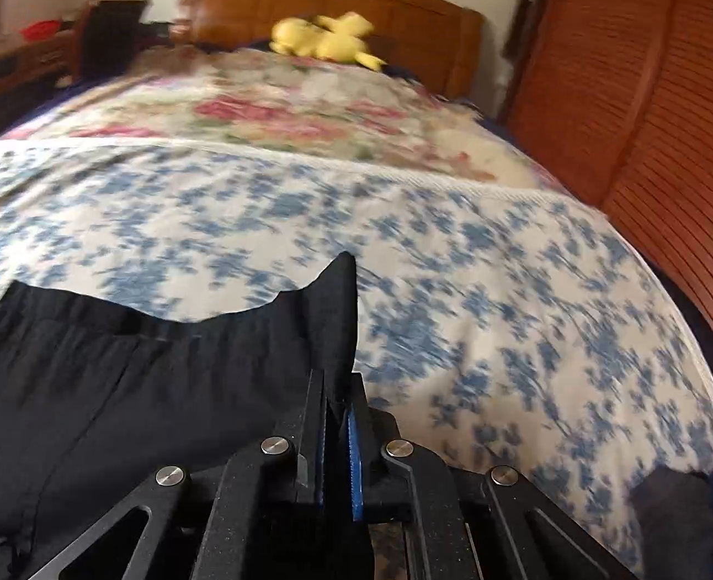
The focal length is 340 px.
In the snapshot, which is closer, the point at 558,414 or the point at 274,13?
the point at 558,414

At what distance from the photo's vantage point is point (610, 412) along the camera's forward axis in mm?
232

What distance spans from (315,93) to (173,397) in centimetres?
105.2

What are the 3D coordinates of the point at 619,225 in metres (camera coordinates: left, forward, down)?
(-0.620, 0.609, -0.149)

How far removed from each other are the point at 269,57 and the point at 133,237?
3.778ft

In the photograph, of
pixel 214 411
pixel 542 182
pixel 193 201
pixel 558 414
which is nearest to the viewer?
pixel 214 411

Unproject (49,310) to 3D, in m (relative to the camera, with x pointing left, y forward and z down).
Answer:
(0.238, 0.184, 0.016)

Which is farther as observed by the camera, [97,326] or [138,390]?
[97,326]

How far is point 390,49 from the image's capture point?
126.4cm

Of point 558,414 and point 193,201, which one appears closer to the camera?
point 558,414

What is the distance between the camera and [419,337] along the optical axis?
0.861 feet

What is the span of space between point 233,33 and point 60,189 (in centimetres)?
137.8

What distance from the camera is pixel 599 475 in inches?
7.41

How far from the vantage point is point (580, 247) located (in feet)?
1.303

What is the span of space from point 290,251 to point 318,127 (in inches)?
17.58

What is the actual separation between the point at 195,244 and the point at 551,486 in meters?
0.358

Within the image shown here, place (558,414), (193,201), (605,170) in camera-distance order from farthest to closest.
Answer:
(605,170) → (193,201) → (558,414)

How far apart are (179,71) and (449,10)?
4.081 ft

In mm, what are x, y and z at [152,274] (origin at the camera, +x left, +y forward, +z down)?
(173, 250, -14)

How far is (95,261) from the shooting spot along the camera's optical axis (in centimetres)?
24.3

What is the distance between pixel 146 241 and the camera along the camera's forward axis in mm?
277

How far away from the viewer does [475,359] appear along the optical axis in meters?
0.255

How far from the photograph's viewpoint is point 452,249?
36.6cm
